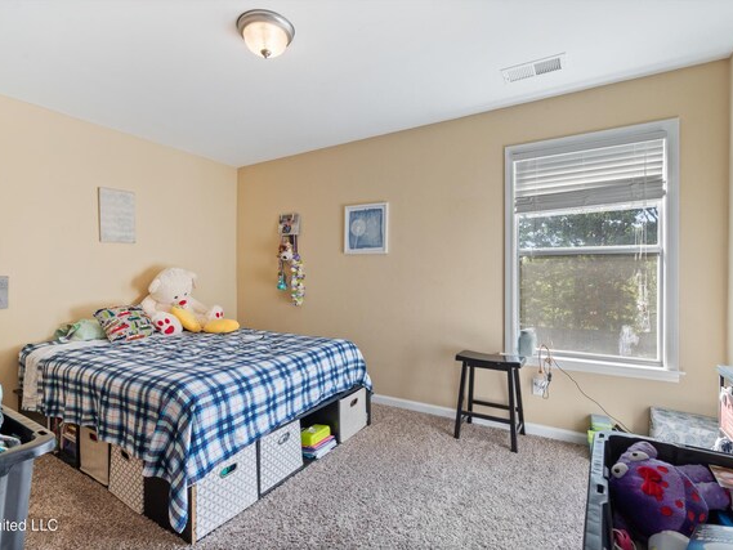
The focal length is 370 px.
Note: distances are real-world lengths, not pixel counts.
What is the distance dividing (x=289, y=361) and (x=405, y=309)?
1298 millimetres

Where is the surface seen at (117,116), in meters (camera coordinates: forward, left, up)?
(2.87, 1.97, 1.26)

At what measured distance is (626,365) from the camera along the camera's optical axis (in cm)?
248

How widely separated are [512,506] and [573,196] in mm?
2008

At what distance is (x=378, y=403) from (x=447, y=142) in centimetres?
235

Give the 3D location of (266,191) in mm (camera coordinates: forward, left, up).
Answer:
(4029, 1111, 923)

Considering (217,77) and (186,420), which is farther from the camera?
(217,77)

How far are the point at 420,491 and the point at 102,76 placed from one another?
316cm

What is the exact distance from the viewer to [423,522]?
5.83 feet

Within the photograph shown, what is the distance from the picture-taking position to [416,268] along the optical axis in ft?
10.5

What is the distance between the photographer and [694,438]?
2.07 metres

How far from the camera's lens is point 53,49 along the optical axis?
6.66ft

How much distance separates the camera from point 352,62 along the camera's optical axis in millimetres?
2208

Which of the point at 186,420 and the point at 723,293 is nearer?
the point at 186,420

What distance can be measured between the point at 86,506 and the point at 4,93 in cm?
274

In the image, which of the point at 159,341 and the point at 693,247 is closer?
the point at 693,247

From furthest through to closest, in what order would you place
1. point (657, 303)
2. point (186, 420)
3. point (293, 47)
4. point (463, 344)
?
point (463, 344)
point (657, 303)
point (293, 47)
point (186, 420)

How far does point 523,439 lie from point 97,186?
3.88m

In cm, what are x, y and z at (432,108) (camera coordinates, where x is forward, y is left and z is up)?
(284, -50, 128)

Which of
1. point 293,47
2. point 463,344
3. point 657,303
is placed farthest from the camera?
point 463,344

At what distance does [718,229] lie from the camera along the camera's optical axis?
2236 mm

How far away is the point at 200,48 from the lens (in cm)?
204

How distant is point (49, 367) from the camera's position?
220 centimetres
